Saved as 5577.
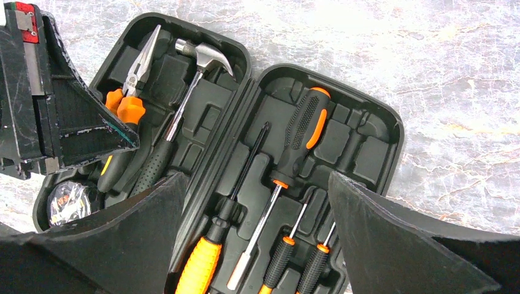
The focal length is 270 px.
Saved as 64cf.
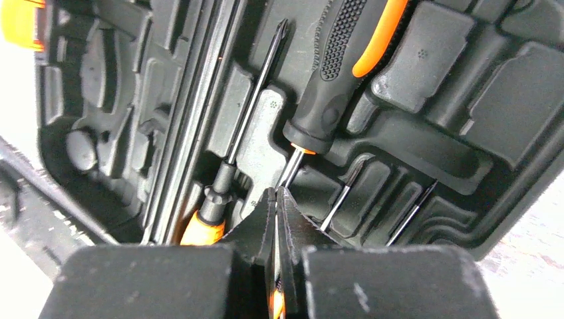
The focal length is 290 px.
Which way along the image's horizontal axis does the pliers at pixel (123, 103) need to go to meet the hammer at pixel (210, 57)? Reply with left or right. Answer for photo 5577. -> right
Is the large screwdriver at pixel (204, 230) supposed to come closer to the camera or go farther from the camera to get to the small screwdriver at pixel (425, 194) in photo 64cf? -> closer
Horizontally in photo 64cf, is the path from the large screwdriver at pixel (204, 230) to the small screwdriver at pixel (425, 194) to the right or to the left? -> right
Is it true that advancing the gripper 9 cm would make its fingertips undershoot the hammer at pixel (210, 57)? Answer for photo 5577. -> Yes.
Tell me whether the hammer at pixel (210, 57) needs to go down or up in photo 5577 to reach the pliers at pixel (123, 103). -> down
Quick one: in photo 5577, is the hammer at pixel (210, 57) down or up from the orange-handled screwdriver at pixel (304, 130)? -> up
